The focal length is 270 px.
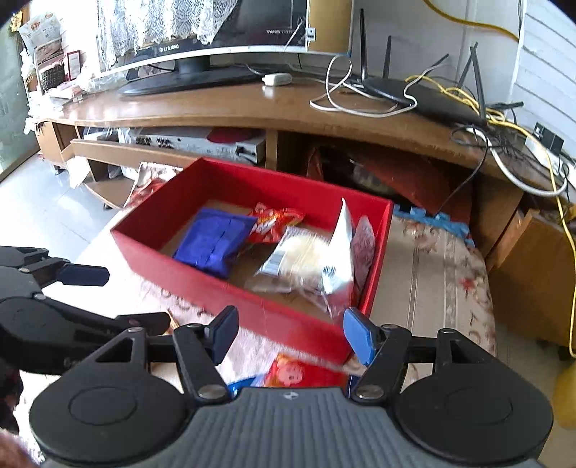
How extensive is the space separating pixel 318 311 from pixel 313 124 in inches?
9.10

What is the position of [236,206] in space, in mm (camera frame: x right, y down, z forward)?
(-83, -67, 397)

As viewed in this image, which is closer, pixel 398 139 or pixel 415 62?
pixel 398 139

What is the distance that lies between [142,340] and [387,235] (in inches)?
9.47

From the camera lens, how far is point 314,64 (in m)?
0.621

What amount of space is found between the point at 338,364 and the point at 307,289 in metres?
0.080

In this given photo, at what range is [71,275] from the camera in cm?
16.1

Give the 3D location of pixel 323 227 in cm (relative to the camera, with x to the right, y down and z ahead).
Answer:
(4.3, -3.1, 36.2)

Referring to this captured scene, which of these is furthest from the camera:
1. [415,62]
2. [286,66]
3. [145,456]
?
[286,66]

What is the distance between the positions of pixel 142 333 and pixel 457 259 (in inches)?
14.72

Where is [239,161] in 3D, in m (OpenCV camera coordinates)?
(-0.088, -0.150, 0.434)

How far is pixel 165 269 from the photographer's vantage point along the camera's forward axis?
0.244 meters

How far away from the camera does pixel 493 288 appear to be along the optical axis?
35.2cm

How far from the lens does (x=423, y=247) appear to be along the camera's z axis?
0.339 metres

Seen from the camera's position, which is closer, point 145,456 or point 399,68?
point 145,456

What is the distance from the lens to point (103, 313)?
0.848 ft

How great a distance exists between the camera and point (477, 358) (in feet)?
0.208

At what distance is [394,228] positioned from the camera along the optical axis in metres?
0.356

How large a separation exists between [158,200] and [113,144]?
0.356 meters

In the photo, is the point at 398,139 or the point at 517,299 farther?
the point at 517,299

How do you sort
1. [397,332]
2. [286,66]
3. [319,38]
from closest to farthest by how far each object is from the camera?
[397,332] < [319,38] < [286,66]

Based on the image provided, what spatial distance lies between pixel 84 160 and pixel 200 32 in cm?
62.2

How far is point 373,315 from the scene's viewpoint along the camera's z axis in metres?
0.274
